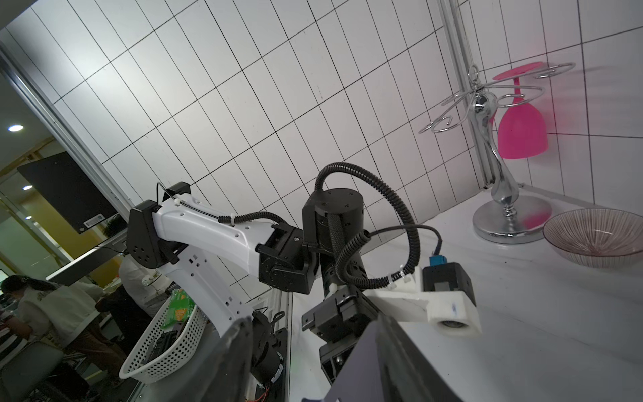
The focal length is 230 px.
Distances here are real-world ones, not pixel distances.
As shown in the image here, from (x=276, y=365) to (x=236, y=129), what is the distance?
1.812ft

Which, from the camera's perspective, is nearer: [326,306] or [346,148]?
[326,306]

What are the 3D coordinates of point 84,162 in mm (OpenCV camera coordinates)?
(-601, -93, 594)

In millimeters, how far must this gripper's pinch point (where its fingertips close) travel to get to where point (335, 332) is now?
129

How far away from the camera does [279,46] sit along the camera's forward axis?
580 millimetres

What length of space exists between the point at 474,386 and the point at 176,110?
81.1cm

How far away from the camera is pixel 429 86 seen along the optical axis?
2.104 ft

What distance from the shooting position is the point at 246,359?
0.084m

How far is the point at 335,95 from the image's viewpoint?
0.627 m

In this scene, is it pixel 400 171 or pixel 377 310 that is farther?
pixel 400 171

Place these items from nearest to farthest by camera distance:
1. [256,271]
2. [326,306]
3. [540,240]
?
[326,306] → [256,271] → [540,240]

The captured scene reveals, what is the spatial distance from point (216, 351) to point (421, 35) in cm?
77.1

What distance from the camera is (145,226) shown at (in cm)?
33.2

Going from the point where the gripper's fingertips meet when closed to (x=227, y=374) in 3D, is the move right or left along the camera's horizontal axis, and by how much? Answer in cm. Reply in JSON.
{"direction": "left", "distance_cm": 2.6}

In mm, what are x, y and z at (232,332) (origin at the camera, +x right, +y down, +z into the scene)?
(-29, 45, 82)

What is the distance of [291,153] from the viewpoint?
2.158 feet

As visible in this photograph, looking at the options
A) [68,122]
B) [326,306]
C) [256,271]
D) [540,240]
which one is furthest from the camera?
[68,122]

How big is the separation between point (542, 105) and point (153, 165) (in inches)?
37.66

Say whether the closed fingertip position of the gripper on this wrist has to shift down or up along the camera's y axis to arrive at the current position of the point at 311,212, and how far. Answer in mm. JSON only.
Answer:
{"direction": "up", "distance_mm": 38}

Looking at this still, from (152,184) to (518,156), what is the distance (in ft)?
3.043

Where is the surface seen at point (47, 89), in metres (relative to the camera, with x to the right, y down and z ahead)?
(-0.662, -0.259, 0.559)

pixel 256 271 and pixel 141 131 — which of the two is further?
pixel 141 131

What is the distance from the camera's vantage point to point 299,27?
1.880 ft

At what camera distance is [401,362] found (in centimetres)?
7.3

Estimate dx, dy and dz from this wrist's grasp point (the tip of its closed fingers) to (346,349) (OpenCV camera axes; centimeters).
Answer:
(3.0, 7.3, 10.5)

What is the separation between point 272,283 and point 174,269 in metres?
0.194

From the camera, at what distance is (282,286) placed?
0.970 feet
